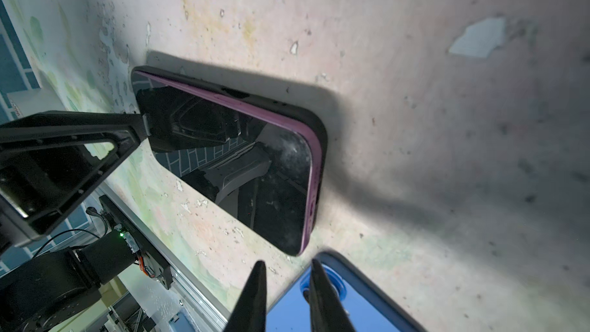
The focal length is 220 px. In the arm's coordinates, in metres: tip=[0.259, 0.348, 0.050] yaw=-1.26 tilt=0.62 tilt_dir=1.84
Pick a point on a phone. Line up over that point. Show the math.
Phone: pixel (243, 144)
Going straight down, the gripper lands at: (303, 241)
Offset right in the picture ~ -0.035 m
Offset up in the picture ~ 0.041 m
Picture right, in the arm's axes = (cos(yaw), sin(yaw)) = (cos(-1.26), sin(-1.26)) = (0.306, -0.952)
Picture up, in the arm's axes = (-sin(yaw), cos(yaw)) = (0.952, 0.306)
Move = offset right * picture right + offset up * picture up = -0.035 * (0.306, -0.952) + 0.041 * (0.952, 0.306) = (0.028, 0.046) m
Target = tip + move = (0.259, 0.348) + (0.028, 0.046) = (0.287, 0.394) m
Length of the move = sqrt(0.028**2 + 0.046**2) = 0.054 m
Lined up before the move (within 0.02 m)? 0.054 >= 0.02, so no
